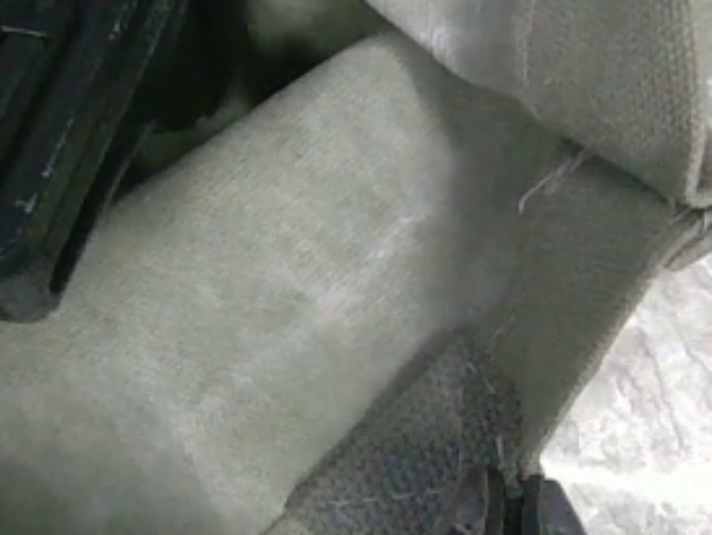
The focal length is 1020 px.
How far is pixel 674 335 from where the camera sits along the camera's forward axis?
309 mm

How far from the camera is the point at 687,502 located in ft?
1.010

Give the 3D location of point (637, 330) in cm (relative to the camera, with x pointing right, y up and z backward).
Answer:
(8.7, -1.9, -31.0)

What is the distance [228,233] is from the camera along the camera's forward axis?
9.32 inches

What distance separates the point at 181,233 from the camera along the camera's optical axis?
23.8 cm

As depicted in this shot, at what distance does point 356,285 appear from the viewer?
0.764 ft

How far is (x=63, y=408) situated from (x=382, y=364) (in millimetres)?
73

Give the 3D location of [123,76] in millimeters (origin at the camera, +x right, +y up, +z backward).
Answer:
(-32, 27, -156)

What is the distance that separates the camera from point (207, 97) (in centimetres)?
23.5

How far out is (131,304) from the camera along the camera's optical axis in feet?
0.789

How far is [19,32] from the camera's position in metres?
0.150

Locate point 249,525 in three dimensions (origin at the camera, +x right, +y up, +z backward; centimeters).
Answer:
(-2.4, -5.8, -23.3)

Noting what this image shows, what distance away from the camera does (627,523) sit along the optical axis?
1.017 ft
